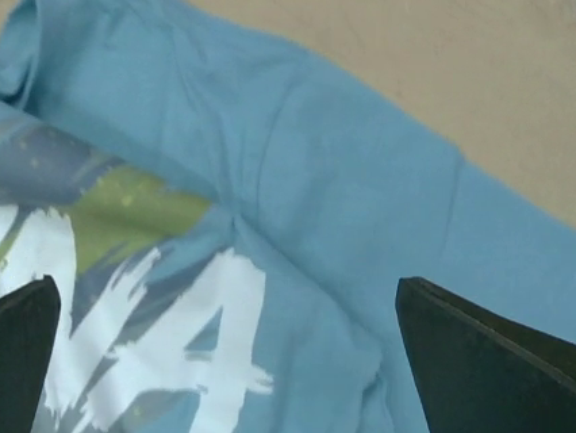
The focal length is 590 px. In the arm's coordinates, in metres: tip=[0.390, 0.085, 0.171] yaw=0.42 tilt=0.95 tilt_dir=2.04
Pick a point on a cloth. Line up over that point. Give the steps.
Cloth: pixel (156, 161)
Where the gripper would land: (245, 279)
Error right in the picture ≈ -0.047 m
Error up in the picture ≈ 0.061 m
Picture right, in the arm's axes = (cos(yaw), sin(yaw)) = (cos(0.42), sin(0.42)) = (0.913, 0.408)
Picture up, in the arm's axes = (-sin(yaw), cos(yaw)) = (-0.408, 0.913)
Move = error right × picture right + error up × picture up = -0.047 × (0.913, 0.408) + 0.061 × (-0.408, 0.913) = (-0.068, 0.037) m
New position = tip + move = (0.390, 0.085) + (-0.068, 0.037) = (0.322, 0.122) m
Length of the move = √((-0.068)² + 0.037²) = 0.077 m
Lined up already (within 0.02 m)? 0.077 ≥ 0.02, so no
